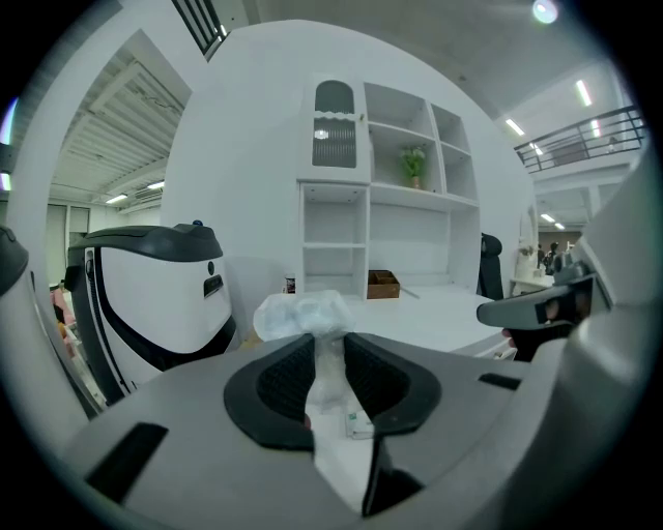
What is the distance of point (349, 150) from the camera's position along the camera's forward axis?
555mm

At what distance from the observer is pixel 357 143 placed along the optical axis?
1.815 feet

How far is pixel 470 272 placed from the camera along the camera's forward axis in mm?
741

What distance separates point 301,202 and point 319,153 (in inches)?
8.37

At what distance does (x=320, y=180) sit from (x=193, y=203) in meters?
0.81

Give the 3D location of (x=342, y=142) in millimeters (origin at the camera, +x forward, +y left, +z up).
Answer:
(548, -51, 494)

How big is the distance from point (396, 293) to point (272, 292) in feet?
2.14

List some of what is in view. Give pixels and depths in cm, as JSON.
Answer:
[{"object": "shelves", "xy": [333, 244], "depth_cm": 60.0}, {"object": "brown box", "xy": [382, 283], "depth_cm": 74.2}]

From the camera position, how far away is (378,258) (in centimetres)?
87.6

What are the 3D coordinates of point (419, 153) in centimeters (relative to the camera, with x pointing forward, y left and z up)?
(65.7, -46.8, 57.2)

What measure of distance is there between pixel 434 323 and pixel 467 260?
623 mm

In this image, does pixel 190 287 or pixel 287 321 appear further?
pixel 190 287

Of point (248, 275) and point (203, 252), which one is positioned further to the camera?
point (248, 275)

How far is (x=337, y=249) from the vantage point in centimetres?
84.3

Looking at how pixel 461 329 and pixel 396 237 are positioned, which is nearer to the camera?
pixel 461 329

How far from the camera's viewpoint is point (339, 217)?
819 millimetres

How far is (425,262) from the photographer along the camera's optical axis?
35.77 inches

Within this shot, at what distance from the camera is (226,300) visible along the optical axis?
619 millimetres
